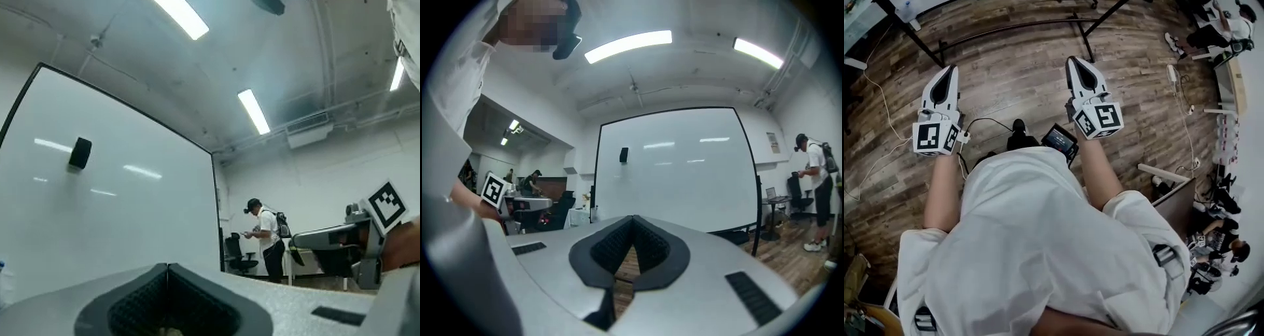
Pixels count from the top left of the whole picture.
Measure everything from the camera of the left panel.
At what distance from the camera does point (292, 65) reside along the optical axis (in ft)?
8.171

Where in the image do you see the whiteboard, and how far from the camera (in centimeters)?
(101, 208), 49.2 centimeters

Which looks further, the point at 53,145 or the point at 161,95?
the point at 161,95

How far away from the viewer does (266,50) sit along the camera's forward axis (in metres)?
2.227

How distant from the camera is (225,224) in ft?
13.137

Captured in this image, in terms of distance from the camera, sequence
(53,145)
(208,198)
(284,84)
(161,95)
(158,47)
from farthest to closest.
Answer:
(284,84) → (161,95) → (158,47) → (208,198) → (53,145)

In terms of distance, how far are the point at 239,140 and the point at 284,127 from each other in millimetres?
1008

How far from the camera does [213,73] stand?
249.9cm

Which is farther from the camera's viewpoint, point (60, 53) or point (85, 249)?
point (60, 53)

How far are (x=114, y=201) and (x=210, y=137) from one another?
10.327 feet

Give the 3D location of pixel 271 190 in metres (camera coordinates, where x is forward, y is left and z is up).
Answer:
(4.072, -1.538, -0.520)

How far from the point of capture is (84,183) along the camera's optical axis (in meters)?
0.440

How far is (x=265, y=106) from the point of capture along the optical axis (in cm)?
337.5

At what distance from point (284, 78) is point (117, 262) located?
133.89 inches

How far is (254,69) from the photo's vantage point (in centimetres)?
254.2

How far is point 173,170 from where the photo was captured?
3.044 ft

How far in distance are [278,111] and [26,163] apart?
13.055ft

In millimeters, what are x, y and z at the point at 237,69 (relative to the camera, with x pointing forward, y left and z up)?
(2507, -493, 1564)
